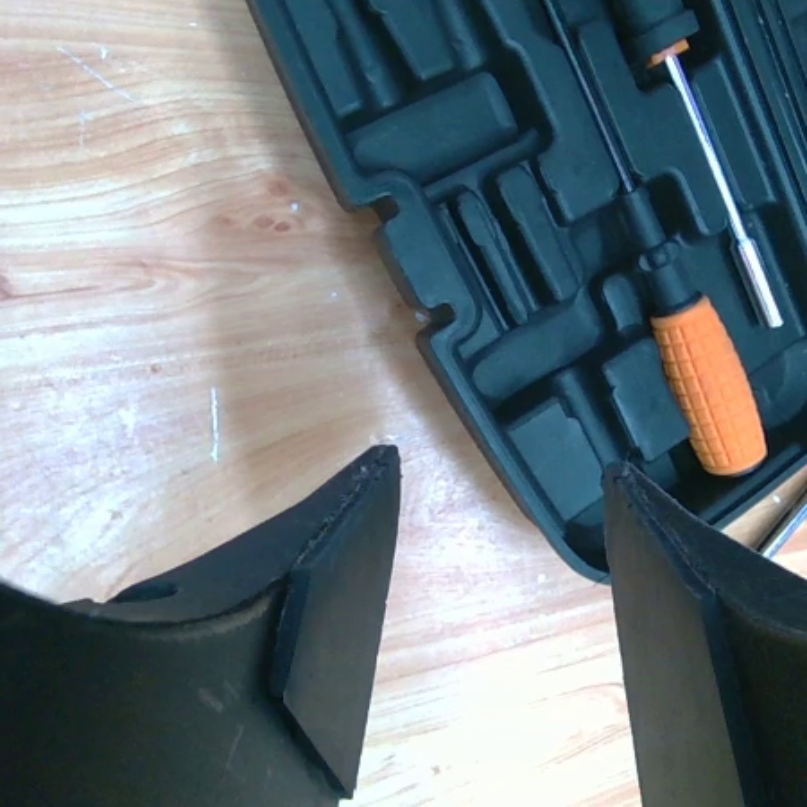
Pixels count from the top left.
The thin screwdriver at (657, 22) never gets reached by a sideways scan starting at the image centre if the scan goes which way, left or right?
left
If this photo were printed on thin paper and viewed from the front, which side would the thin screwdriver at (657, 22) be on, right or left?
right
